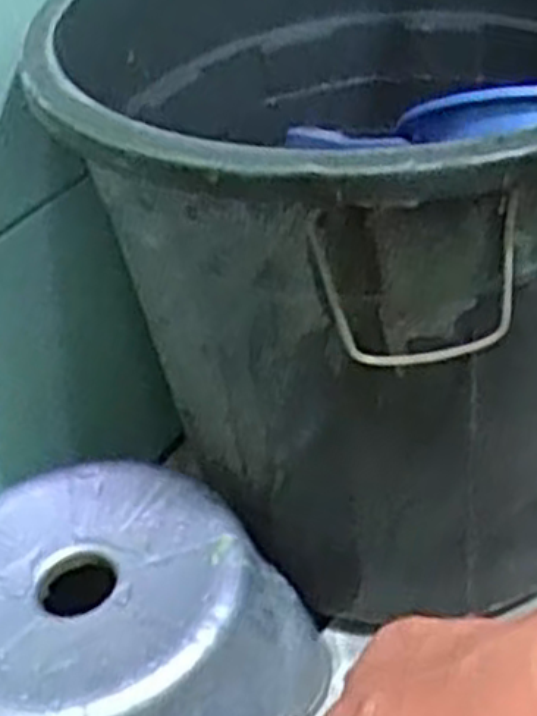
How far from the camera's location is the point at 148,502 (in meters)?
0.66

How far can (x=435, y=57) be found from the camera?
0.78 meters

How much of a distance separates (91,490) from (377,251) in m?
0.28

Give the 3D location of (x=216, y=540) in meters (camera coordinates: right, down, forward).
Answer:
(-0.029, 0.104, 0.623)

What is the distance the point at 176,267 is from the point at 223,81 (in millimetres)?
267

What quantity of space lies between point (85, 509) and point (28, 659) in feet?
0.35

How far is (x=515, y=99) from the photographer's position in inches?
21.80

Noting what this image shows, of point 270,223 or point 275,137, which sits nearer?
point 270,223

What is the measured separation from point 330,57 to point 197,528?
1.178 feet

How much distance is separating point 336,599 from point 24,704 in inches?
8.58

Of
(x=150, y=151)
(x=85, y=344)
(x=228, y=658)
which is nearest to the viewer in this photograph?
(x=150, y=151)

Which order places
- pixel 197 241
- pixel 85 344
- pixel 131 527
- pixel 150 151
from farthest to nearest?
pixel 85 344 > pixel 131 527 > pixel 197 241 > pixel 150 151

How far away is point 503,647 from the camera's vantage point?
348mm

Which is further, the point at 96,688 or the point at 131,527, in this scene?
the point at 131,527

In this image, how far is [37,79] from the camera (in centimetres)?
54.9

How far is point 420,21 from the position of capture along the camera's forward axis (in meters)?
0.75

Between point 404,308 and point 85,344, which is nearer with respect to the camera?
point 404,308

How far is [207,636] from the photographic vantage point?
57.7 centimetres

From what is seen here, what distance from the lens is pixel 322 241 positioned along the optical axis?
48.2 centimetres

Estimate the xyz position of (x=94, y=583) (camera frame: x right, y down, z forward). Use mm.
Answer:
(-97, 127, 622)

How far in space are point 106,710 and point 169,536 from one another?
11.3 cm

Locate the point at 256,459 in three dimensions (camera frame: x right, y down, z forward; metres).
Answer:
(-0.007, 0.059, 0.631)

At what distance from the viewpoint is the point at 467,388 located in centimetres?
55.6
